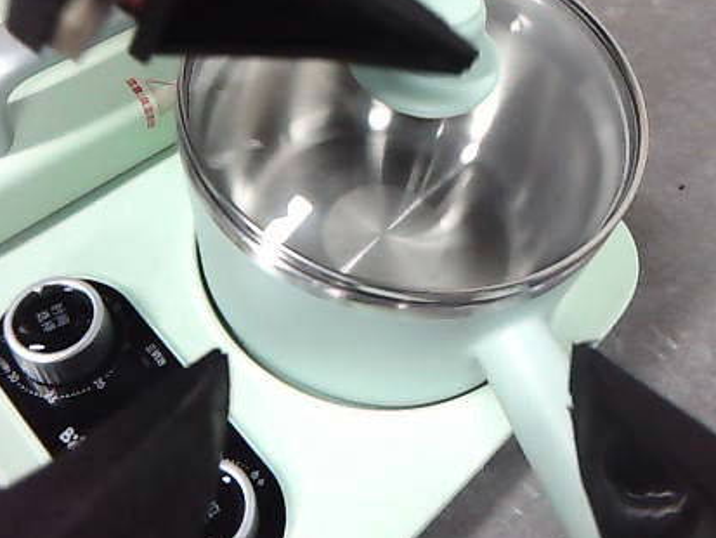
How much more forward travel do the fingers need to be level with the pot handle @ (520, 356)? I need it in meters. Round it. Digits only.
0.10

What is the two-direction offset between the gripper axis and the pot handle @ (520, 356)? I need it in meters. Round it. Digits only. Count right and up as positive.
+0.04, -0.07

